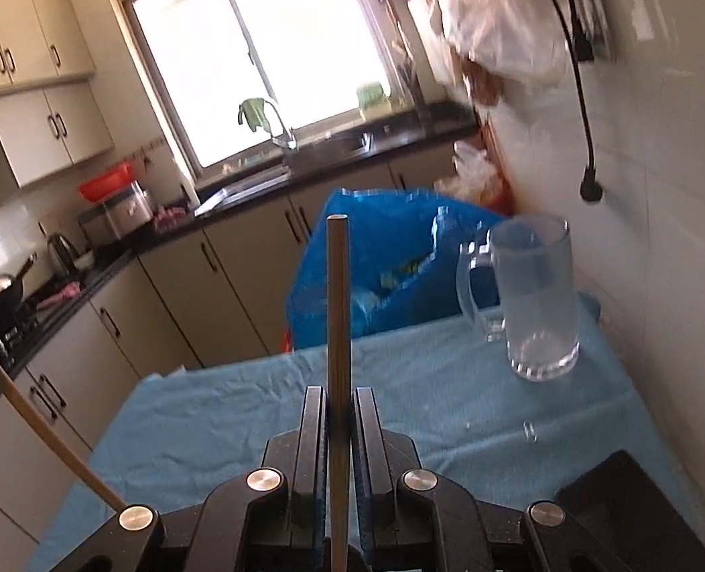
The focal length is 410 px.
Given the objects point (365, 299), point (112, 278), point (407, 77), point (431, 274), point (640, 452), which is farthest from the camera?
point (407, 77)

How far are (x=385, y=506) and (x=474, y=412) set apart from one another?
1.108ft

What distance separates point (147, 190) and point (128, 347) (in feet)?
3.23

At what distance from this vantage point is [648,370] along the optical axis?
0.48m

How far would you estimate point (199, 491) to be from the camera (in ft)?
1.29

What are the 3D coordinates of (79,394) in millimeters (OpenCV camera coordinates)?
(-888, 353, 1095)

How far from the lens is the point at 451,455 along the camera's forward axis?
1.127 ft

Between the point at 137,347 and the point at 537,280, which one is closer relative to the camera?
the point at 537,280

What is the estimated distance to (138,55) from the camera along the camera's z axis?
169.1 centimetres

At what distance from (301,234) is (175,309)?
0.69m

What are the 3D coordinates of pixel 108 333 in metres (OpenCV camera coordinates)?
(-0.891, 0.172, 1.314)

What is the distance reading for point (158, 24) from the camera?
166.2 centimetres

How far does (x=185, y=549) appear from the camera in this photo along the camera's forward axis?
61 mm

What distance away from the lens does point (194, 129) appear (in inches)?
76.98

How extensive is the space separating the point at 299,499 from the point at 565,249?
32.6cm

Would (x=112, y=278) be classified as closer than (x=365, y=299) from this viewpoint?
No

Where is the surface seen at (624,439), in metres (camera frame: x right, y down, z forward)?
(0.237, 0.130, 0.280)

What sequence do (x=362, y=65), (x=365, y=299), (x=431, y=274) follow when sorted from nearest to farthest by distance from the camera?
(x=431, y=274), (x=365, y=299), (x=362, y=65)

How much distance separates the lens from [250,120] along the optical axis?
5.340 feet

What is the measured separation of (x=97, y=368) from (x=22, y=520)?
2.026 ft

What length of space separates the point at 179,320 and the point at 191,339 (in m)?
0.11

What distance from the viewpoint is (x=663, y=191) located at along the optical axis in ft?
1.15
